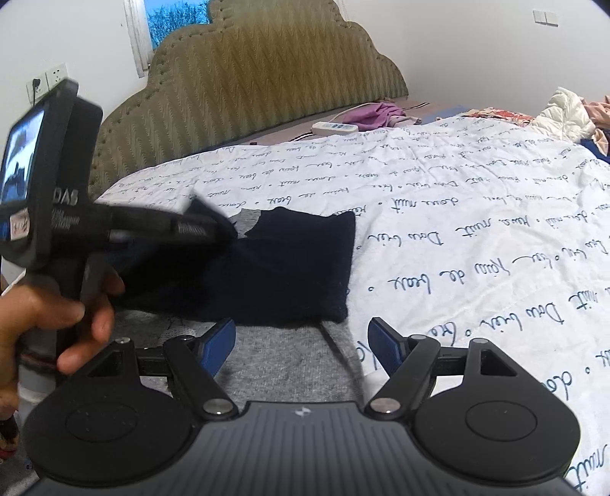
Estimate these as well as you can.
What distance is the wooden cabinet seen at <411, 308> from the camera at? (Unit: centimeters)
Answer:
I don't see any wooden cabinet in this image.
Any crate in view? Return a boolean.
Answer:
False
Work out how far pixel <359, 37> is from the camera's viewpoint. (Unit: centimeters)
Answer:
Roughly 137.5 cm.
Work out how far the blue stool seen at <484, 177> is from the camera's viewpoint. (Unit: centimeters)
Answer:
I'd need a view that shows the blue stool, and this one doesn't.
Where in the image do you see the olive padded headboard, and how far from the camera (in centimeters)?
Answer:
<266, 76>, 111.2 cm
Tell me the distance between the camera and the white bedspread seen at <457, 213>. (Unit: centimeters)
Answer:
Roughly 30.6 cm.
